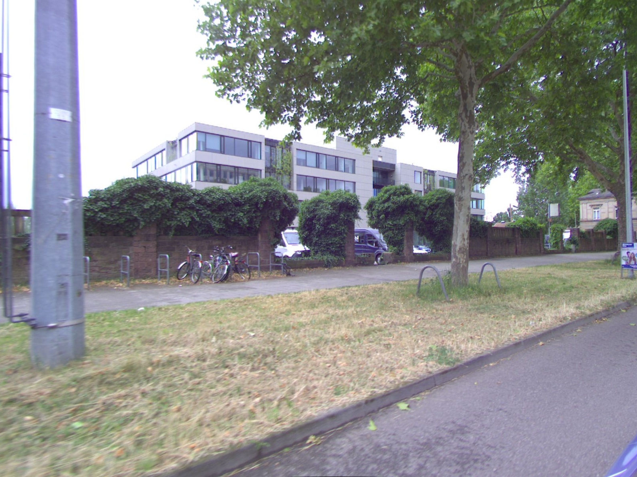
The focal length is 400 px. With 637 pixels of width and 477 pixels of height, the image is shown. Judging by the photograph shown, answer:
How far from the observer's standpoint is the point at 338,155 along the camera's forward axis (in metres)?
64.7

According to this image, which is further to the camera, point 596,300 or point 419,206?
point 419,206

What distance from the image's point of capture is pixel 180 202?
14400 millimetres

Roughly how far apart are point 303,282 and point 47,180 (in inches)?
337

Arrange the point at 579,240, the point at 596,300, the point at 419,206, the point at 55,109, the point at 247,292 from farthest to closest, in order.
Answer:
the point at 579,240 > the point at 419,206 > the point at 247,292 > the point at 596,300 > the point at 55,109

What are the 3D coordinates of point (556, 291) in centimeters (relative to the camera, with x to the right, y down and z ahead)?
(606, 130, 982)

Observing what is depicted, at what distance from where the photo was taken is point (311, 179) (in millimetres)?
64934

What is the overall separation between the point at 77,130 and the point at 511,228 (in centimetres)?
3184

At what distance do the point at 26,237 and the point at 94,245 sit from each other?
1.71 metres

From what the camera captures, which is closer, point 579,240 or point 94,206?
point 94,206

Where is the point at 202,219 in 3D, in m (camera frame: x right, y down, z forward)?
(-4.27, -0.69, 14.74)

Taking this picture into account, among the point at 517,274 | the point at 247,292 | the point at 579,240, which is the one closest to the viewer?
the point at 247,292

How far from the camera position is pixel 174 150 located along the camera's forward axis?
56.7 m

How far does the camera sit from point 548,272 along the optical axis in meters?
15.0

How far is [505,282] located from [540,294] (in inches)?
83.4

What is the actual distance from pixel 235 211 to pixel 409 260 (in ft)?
36.2

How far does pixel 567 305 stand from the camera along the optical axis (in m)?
7.01

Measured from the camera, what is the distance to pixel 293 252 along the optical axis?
21738 mm

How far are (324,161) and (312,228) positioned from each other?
149ft

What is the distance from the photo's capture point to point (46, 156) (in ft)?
14.8

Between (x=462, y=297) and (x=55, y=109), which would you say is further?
(x=462, y=297)

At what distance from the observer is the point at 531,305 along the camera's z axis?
7847 millimetres

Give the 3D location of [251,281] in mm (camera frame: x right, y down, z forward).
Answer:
(-2156, 1344, 12979)
